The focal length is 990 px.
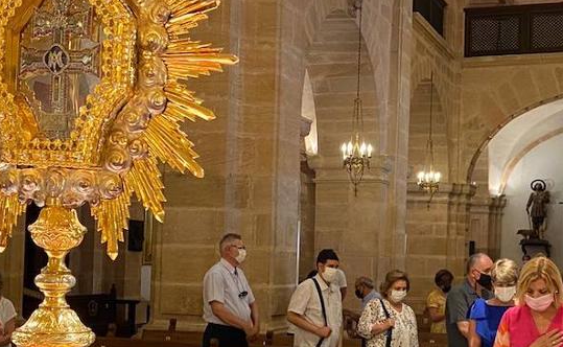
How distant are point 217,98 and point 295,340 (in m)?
2.84

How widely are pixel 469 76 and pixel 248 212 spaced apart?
37.3 feet

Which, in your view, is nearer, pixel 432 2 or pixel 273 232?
pixel 273 232

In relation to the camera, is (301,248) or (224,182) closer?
(224,182)

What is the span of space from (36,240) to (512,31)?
740 inches

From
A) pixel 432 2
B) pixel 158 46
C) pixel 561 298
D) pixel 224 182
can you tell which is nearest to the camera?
pixel 158 46

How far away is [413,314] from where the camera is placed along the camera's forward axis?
768cm

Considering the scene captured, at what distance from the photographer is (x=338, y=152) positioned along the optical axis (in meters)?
14.6

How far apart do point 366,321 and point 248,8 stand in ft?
14.1

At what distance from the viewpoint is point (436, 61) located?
62.5 ft

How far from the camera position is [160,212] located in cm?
257

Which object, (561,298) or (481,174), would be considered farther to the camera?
(481,174)

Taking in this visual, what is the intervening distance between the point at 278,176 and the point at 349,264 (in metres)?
4.80

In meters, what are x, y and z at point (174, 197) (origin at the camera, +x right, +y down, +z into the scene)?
(-1.05, 0.23, 10.07)

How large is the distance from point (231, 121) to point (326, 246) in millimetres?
4968

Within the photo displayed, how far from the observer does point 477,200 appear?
23.2m

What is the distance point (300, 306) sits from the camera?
761 centimetres

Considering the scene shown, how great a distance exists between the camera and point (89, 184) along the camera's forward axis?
249cm

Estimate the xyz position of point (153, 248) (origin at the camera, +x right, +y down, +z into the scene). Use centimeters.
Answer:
(-134, 79, 1064)

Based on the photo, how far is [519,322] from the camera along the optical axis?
15.2 ft

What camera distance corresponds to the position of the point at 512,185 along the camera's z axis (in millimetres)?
24165

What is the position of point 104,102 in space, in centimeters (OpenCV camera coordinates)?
(-43, -17, 247)

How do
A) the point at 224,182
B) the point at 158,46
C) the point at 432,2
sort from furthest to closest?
the point at 432,2 → the point at 224,182 → the point at 158,46
